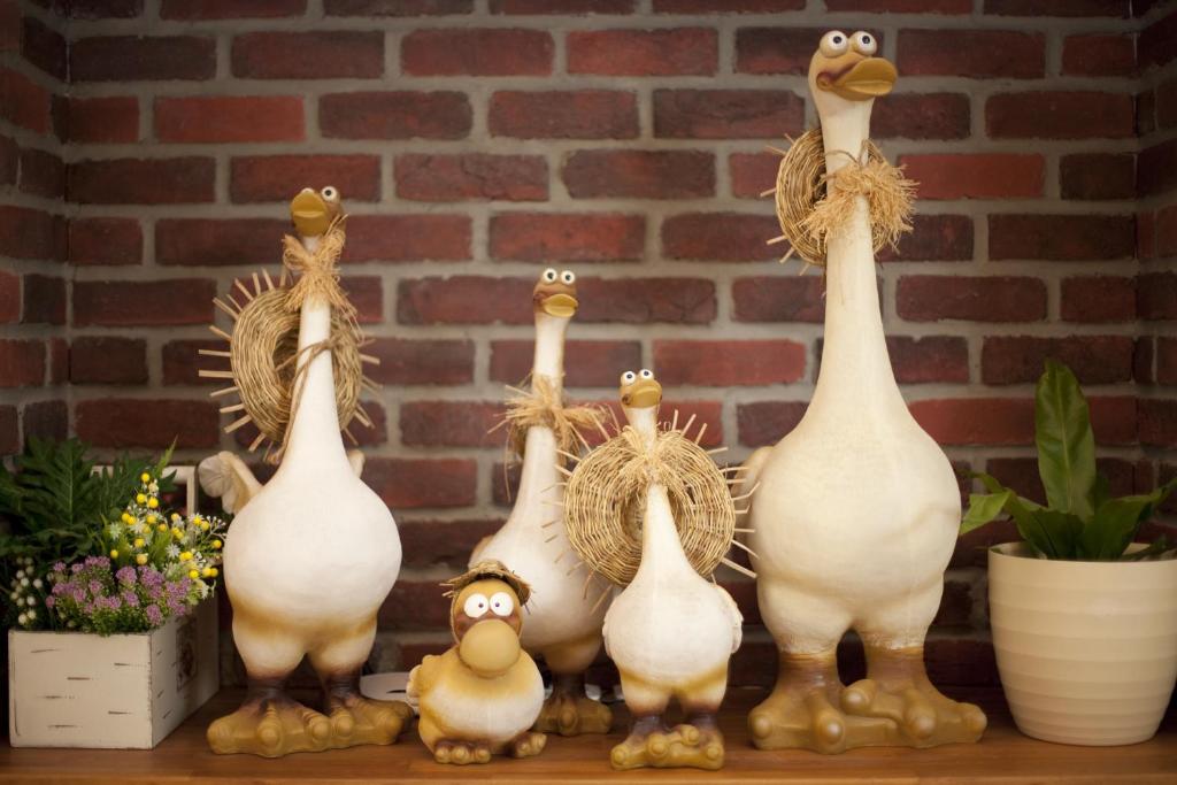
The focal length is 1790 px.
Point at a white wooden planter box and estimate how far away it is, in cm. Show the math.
Location: (109, 684)
Opposite edges: (8, 705), (217, 663)
Size in the image = √((217 - 8)² + (705 - 663)²) = 213 px
Physical size ≈ 23.8 cm
Distance from the camera = focal length × physical size / size in the image = 1790 × 23.8 / 213 = 200.0 cm
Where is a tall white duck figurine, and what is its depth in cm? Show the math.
Location: (852, 495)
Opposite edges: (846, 37), (859, 743)
Size in the image = √((859 - 846)² + (743 - 37)²) = 706 px
Physical size ≈ 78.9 cm
Distance from the camera = focal length × physical size / size in the image = 1790 × 78.9 / 706 = 200.0 cm
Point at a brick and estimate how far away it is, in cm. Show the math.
Location: (567, 237)
Opposite edges: (490, 237), (644, 238)
Size in the image = √((644 - 490)² + (238 - 237)²) = 154 px
Physical size ≈ 19.9 cm
Distance from the camera = focal length × physical size / size in the image = 1790 × 19.9 / 154 = 231.3 cm
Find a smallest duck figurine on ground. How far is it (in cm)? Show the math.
Location: (481, 674)
Opposite edges: (474, 761), (492, 560)
Size in the image = √((492 - 474)² + (761 - 560)²) = 202 px
Physical size ≈ 21.5 cm
Distance from the camera = focal length × physical size / size in the image = 1790 × 21.5 / 202 = 190.5 cm
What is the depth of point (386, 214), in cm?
232.4
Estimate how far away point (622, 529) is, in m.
1.981
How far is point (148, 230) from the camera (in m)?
2.334
